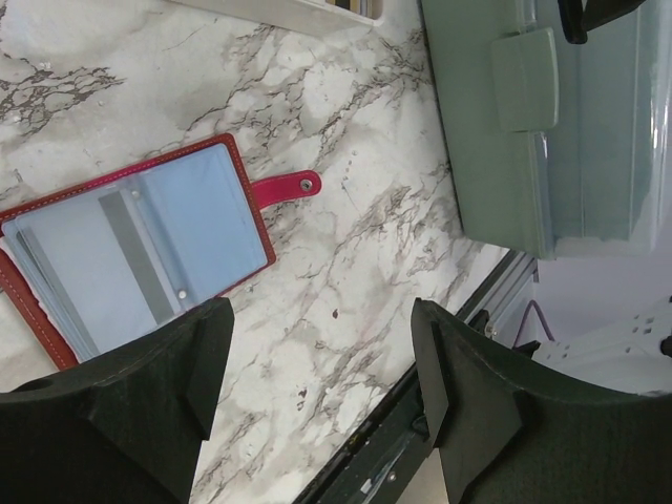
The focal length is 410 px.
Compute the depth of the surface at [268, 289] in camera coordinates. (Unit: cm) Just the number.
33.6
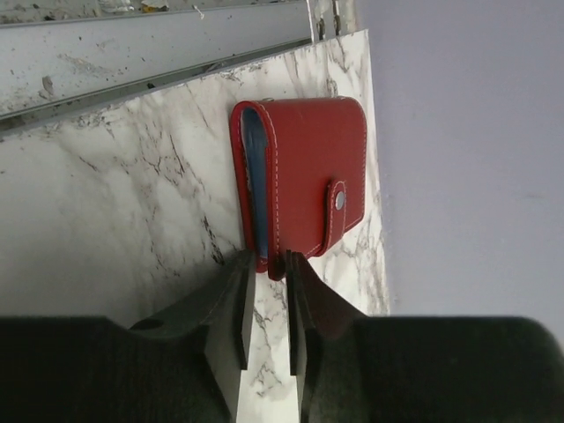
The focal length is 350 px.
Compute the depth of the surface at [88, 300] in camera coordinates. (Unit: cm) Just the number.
9.4
